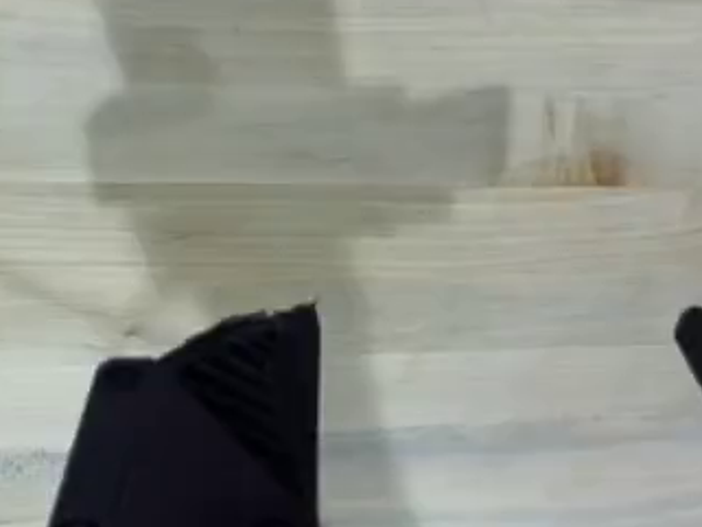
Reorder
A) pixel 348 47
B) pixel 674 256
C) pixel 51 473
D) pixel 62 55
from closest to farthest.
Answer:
1. pixel 62 55
2. pixel 348 47
3. pixel 51 473
4. pixel 674 256

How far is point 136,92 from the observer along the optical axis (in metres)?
0.349

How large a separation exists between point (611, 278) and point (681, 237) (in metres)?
0.044

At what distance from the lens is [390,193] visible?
15.45 inches

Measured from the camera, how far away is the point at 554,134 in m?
0.401

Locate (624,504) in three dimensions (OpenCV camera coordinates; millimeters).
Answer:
(168, 148, 497)

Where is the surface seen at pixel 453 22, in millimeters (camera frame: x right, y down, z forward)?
(47, -111, 371)

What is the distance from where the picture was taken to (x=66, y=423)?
39.5cm

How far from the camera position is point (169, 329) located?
1.282ft

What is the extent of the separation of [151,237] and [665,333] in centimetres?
29.0

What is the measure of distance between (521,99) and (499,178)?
40 millimetres

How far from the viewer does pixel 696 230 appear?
44.0cm

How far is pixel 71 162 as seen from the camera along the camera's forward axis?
0.353m

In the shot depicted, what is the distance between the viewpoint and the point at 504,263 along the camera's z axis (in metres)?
0.420

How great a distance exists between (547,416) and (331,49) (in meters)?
0.242

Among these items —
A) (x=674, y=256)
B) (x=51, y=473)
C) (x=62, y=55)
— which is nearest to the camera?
(x=62, y=55)

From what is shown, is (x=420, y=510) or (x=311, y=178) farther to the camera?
(x=420, y=510)

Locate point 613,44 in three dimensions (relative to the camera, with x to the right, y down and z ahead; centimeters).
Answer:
(12.7, -10.6, 39.2)

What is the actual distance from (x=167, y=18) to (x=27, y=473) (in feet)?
0.776

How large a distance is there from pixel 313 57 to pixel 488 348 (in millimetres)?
183

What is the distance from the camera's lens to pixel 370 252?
401 mm

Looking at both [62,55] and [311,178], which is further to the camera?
[311,178]

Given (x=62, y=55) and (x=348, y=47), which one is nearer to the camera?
(x=62, y=55)
